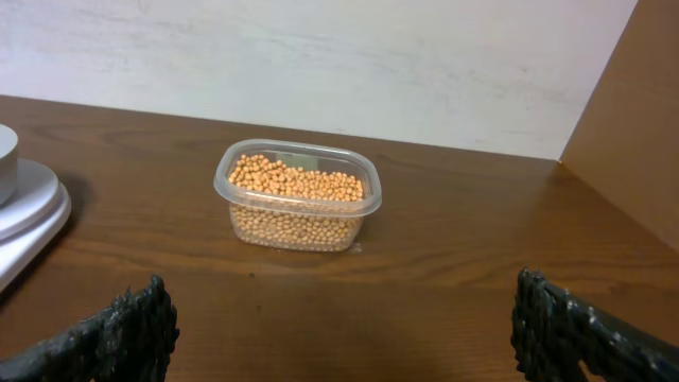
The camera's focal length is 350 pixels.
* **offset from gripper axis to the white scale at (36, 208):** left: 25.6 cm; down: 6.4 cm
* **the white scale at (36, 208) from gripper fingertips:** 32.1 cm
